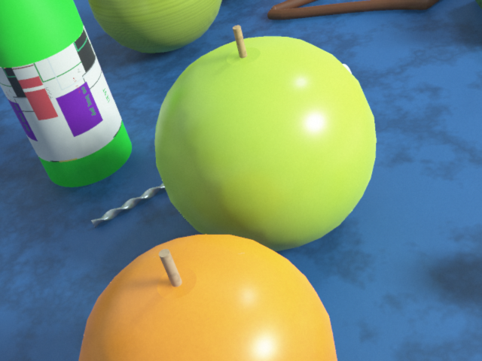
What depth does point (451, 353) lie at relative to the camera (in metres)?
0.186

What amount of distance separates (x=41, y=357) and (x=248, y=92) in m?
0.116

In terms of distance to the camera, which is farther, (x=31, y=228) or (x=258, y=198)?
(x=31, y=228)

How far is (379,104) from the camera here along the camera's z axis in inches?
11.39

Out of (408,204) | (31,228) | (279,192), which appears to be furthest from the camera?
(31,228)

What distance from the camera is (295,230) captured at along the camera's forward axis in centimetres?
20.0

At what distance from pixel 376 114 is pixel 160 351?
17.9cm

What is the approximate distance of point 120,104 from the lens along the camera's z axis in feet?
1.116

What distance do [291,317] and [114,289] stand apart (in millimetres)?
44

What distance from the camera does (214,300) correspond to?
142 mm

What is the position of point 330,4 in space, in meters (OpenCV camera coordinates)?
(0.051, -0.101, 0.364)

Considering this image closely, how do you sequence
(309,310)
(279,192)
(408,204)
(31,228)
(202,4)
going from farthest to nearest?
(202,4) > (31,228) > (408,204) > (279,192) > (309,310)

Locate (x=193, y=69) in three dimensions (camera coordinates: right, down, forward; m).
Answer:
(-0.015, -0.037, 0.209)

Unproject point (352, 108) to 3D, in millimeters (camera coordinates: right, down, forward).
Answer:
(35, -23, 198)

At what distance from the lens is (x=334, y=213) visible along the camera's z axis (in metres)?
0.203

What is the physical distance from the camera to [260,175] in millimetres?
188

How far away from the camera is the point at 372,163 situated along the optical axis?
21.1 centimetres

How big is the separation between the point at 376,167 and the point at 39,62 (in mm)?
141

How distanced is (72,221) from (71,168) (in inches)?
1.03

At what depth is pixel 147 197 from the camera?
0.270 metres

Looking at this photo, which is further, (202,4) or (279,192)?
(202,4)

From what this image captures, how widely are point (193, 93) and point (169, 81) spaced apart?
6.04 inches

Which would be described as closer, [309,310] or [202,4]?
[309,310]
